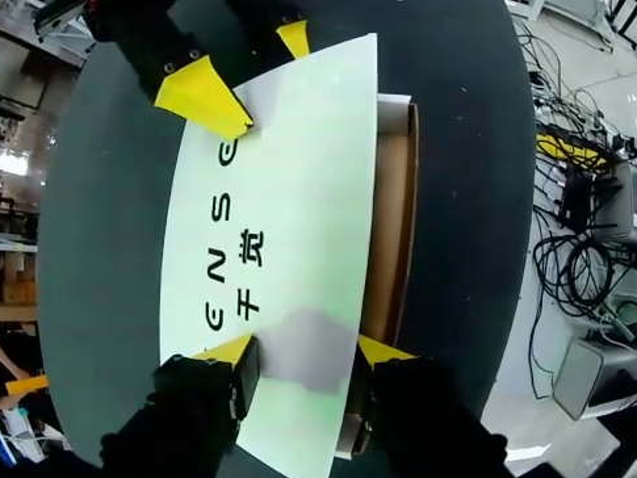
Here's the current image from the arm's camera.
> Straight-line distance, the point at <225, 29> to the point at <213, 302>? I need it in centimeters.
approx 25.7 centimeters
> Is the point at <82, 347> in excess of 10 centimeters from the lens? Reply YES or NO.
YES
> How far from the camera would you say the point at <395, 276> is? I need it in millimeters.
154 millimeters, roughly.
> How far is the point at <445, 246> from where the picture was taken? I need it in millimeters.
Roughly 152 millimeters.
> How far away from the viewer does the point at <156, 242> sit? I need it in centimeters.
Somewhere near 21.0 centimeters.
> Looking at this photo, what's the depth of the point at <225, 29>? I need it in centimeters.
It's about 20.7 centimeters away.
